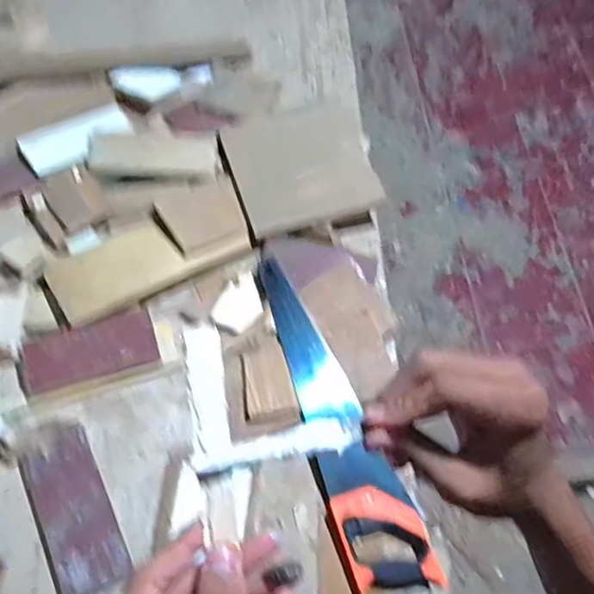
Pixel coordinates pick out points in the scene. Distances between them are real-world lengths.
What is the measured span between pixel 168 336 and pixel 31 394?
8.41 inches

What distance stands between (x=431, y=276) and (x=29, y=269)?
1.09 metres

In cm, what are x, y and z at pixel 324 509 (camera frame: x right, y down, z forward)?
(3.8, 29.7, 86.3)

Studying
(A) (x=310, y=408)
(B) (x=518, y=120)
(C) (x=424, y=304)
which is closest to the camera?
(A) (x=310, y=408)

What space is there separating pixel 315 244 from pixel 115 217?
34.5 centimetres

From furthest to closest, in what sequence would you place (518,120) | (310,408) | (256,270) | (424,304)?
1. (518,120)
2. (424,304)
3. (256,270)
4. (310,408)

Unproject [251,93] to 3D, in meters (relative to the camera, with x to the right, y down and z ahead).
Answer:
(-0.092, -0.416, 1.259)

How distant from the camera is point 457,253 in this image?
1.77 m

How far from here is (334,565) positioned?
831mm

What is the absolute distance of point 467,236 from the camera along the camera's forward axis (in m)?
1.83

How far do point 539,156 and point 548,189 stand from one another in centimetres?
12.7

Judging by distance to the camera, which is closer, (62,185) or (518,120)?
(62,185)

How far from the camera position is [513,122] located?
205.6cm

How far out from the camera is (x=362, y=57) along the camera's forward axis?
7.260ft

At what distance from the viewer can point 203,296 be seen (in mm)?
1007

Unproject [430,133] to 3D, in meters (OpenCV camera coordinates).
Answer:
(0.437, -0.536, 2.028)

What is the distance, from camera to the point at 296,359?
3.084 feet

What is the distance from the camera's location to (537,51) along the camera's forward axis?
7.355 feet

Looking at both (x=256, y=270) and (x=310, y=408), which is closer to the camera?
(x=310, y=408)

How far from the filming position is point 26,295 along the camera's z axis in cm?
98.9

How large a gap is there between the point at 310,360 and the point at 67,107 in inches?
28.98

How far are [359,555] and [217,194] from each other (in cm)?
62.3

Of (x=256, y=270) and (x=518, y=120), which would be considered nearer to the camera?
(x=256, y=270)
